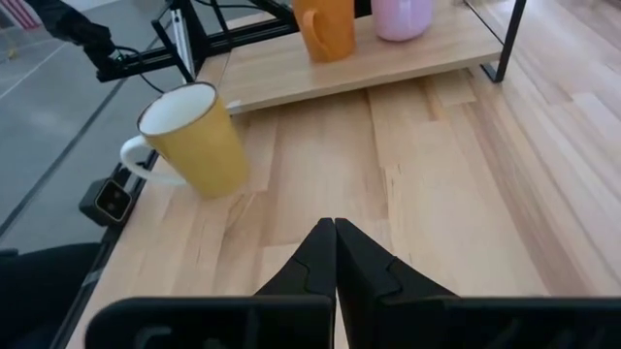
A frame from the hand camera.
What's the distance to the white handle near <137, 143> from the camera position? 34.7 cm.
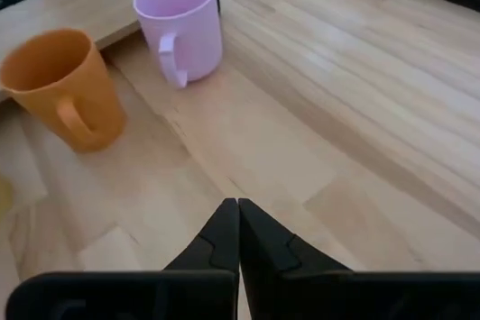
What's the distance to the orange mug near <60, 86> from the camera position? 23.5 cm.
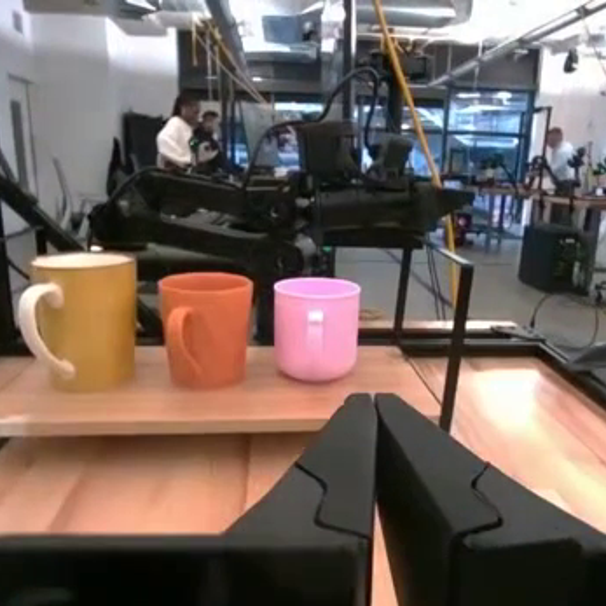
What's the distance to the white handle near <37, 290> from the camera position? 47.1 cm.
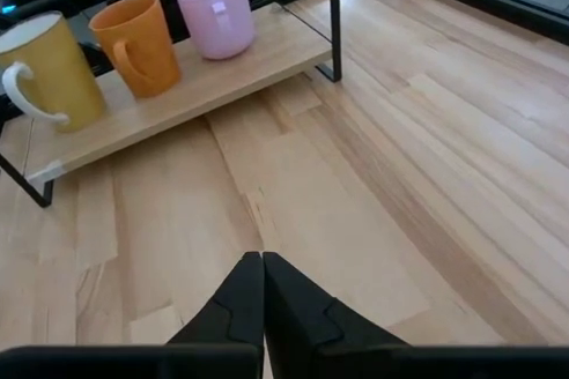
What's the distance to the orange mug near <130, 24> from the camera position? 40.9 cm.
